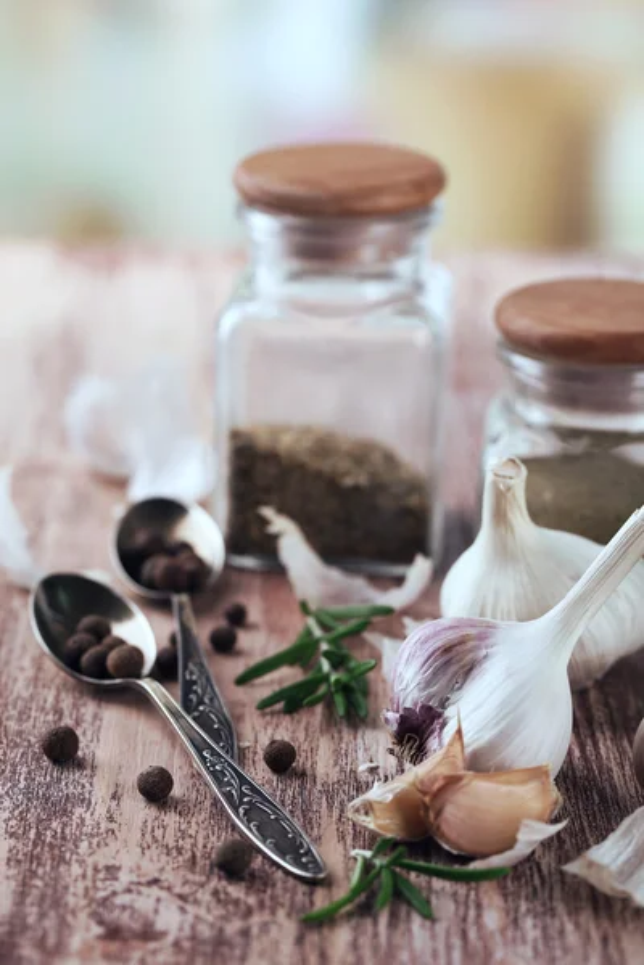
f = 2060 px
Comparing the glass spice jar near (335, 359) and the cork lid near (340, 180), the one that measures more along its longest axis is the glass spice jar.
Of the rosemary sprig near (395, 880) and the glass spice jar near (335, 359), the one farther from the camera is the glass spice jar.
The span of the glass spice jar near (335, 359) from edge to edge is 59mm.
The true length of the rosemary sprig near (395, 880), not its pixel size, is 43mm.
